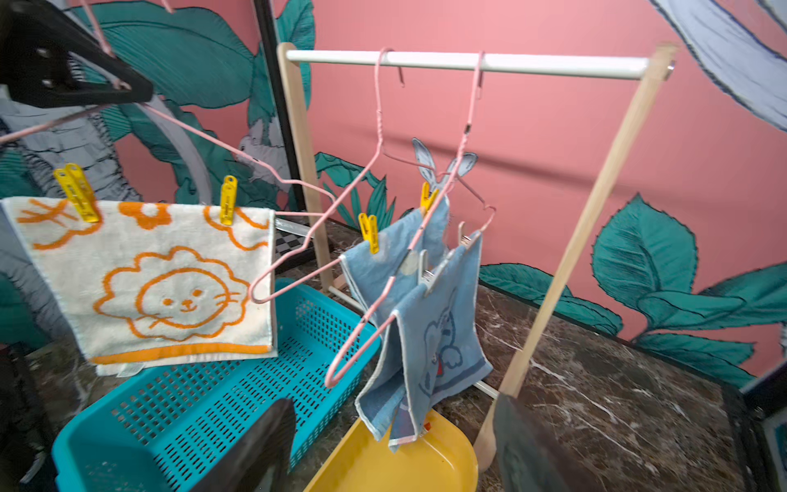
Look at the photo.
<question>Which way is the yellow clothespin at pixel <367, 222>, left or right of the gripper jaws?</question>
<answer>Left.</answer>
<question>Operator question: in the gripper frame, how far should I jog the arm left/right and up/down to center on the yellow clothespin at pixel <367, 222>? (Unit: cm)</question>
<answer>Left 3.4 centimeters / down 4.8 centimeters.</answer>
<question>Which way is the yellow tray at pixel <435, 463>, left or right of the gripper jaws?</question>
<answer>Right.</answer>
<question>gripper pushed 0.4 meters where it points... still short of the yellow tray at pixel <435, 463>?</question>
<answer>Nope.</answer>
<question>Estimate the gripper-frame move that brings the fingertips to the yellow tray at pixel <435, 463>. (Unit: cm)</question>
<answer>Right 6.4 centimeters / down 34.0 centimeters / forward 16.5 centimeters.</answer>
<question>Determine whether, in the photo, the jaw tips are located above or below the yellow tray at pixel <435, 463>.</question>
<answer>Above.</answer>
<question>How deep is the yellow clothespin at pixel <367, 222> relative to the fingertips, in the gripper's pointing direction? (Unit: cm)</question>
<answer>29.8 centimeters.</answer>
